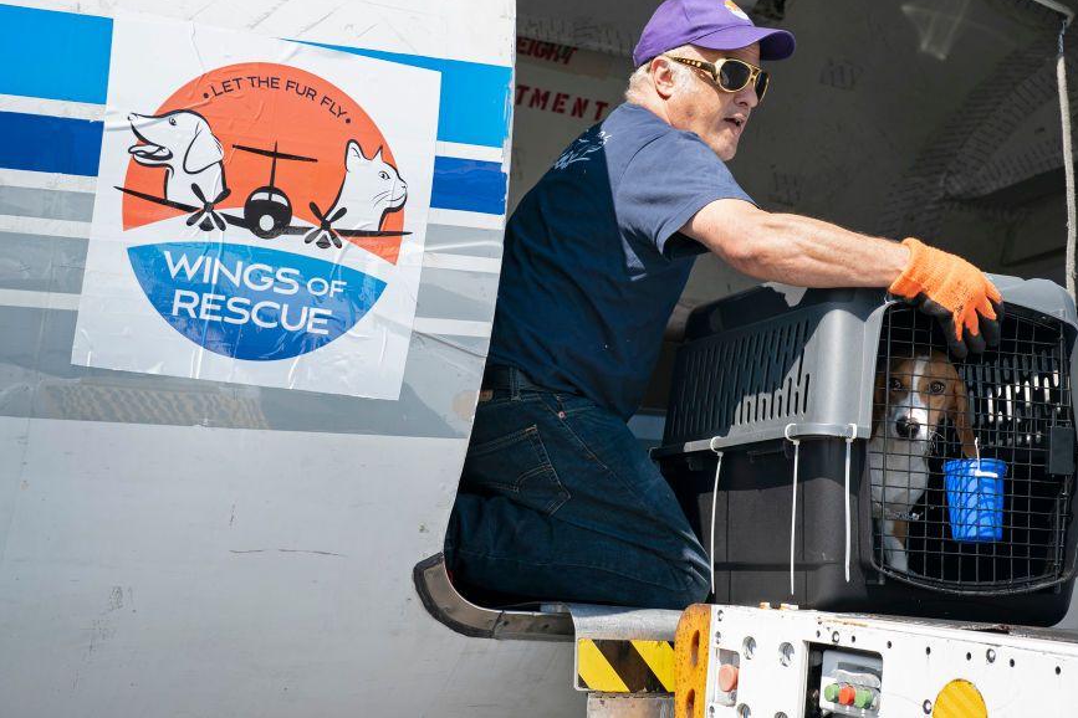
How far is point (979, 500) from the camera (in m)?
2.332
